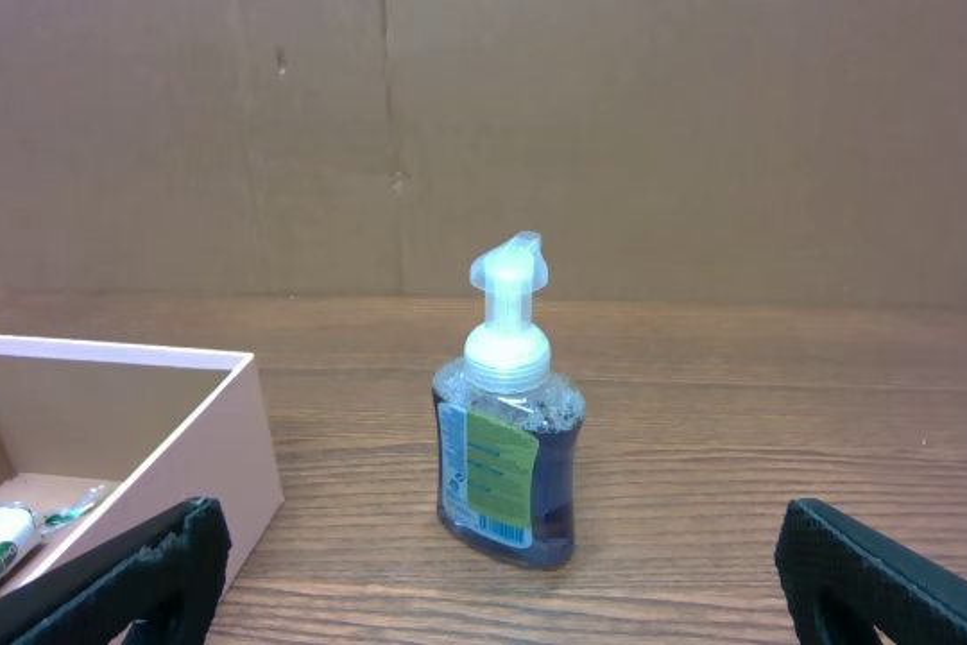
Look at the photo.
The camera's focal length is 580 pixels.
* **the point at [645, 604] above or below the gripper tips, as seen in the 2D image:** below
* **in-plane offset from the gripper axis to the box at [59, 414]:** 263 mm to the left; 124 mm down
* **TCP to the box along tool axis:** 217 mm
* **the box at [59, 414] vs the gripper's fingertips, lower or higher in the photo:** higher
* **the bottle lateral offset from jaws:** 6 mm to the right
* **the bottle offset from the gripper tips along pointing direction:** 163 mm
